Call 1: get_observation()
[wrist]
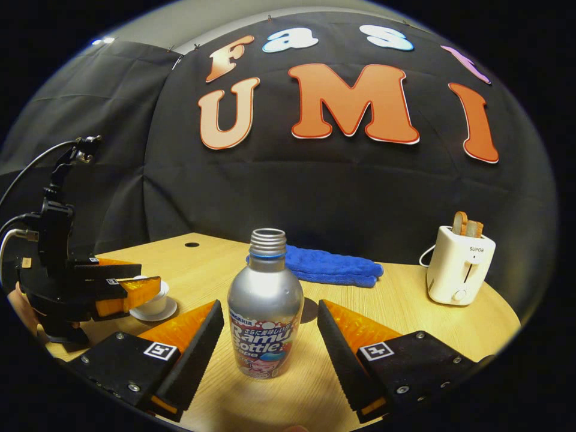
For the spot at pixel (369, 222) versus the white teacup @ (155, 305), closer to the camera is the white teacup @ (155, 305).
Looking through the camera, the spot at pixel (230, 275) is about 15.7 in away.
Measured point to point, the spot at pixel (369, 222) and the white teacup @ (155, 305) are 19.8 in apart.
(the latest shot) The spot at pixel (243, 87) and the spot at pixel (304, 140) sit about 13.2 in from each other.
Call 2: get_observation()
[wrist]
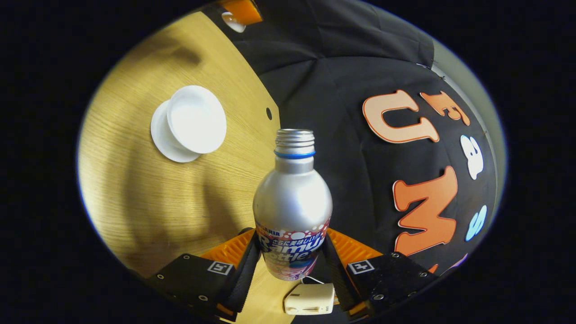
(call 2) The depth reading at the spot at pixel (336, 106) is 20.6 in.
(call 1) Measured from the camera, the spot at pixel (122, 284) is 5.8 in away.
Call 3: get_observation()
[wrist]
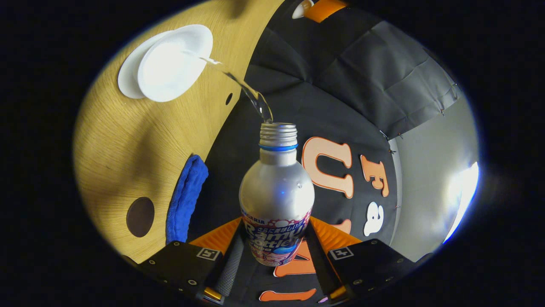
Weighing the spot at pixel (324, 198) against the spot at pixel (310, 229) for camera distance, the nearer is the spot at pixel (310, 229).
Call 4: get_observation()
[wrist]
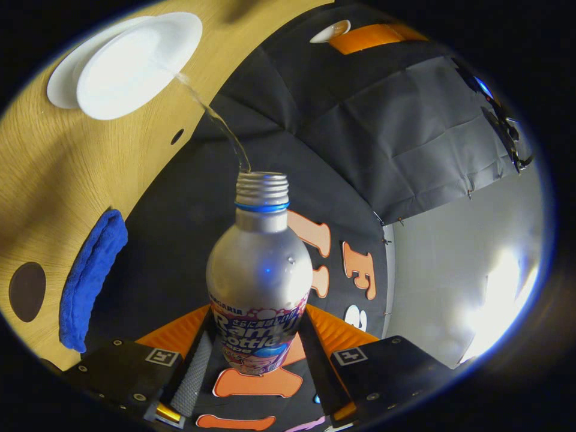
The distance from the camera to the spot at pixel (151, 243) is 14.2 in.
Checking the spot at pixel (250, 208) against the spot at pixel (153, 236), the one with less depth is the spot at pixel (250, 208).
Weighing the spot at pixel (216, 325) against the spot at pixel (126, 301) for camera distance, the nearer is the spot at pixel (216, 325).
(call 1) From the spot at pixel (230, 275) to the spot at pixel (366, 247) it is 14.3 in.
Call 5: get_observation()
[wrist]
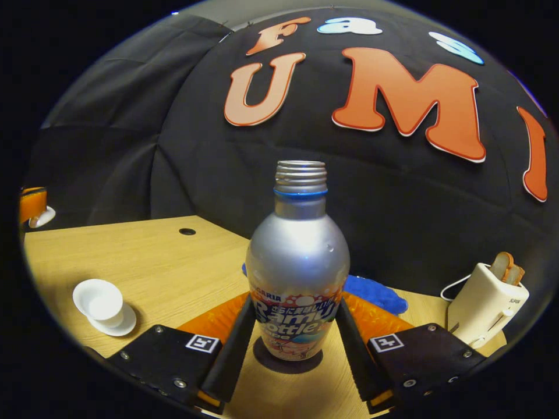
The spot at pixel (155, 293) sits 8.8 in from the camera.
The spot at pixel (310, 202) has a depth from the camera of 3.5 in.
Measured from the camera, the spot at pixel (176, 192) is 25.8 in away.
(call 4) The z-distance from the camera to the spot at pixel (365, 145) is 30.8 in.
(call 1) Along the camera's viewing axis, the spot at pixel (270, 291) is 4.6 in out.
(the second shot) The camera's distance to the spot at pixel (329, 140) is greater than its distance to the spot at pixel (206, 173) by 12.2 in.
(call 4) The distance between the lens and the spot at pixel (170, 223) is 15.9 in.
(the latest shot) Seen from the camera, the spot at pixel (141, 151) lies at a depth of 22.1 in.
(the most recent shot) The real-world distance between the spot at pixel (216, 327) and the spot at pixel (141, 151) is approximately 30.9 in.
